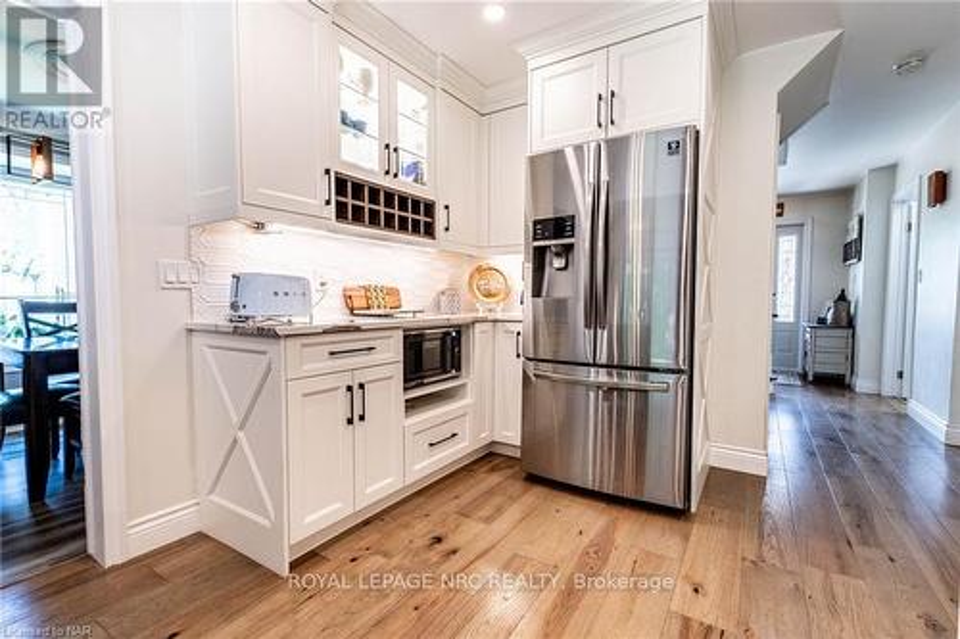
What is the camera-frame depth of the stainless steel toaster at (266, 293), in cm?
197.9
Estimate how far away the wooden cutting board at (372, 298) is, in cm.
274.8
